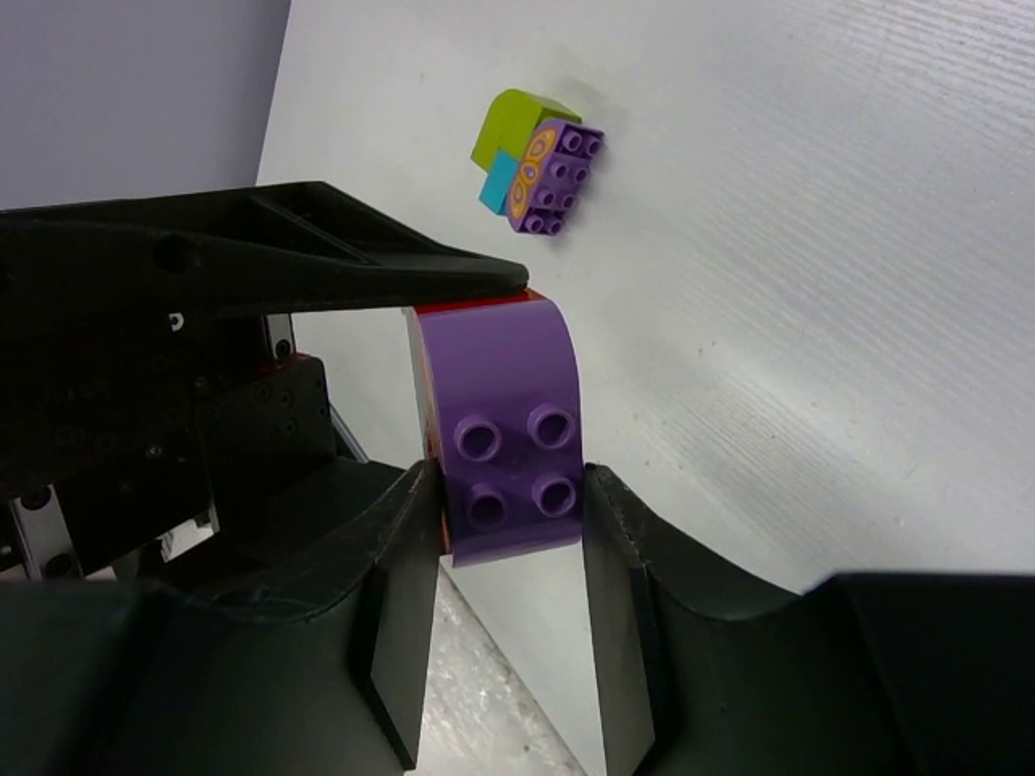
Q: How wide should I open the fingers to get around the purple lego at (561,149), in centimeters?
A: around 3.7 cm
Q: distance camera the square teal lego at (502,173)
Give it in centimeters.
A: around 35.1 cm
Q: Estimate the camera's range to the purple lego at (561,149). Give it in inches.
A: around 12.9 in
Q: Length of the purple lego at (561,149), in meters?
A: around 0.059 m
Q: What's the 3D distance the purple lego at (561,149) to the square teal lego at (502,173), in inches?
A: around 1.6 in
